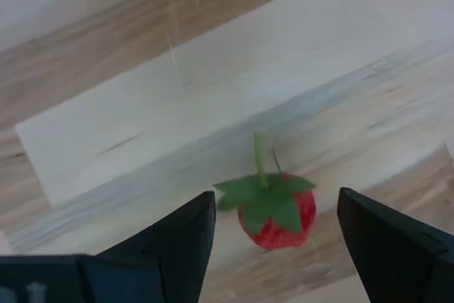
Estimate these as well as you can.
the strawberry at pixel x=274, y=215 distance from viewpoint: 0.11 m.
